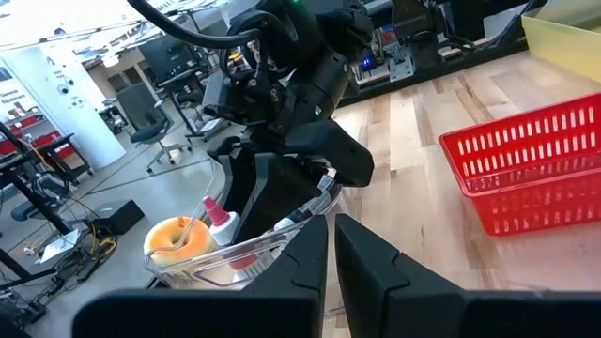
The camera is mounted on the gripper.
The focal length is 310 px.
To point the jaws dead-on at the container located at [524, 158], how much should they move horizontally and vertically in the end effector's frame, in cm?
21.4 cm right, then 3.6 cm down
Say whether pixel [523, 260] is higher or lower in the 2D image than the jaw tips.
lower
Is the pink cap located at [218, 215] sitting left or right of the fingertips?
left
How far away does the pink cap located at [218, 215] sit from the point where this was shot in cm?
23.7 cm
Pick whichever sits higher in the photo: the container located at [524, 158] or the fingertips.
the container located at [524, 158]
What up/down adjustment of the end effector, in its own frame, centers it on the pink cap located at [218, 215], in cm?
5.8 cm down
